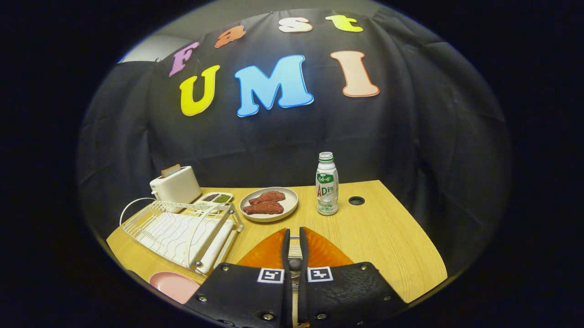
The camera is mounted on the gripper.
Looking from the camera, where would a wedge on the white toaster seen at (175, 184) stop it from drifting sideways into the small drink bottle seen at (327, 184), right or left? right
If you pull the white toaster seen at (175, 184) toward the centre of the photo, on which side of it are you, right or left? right
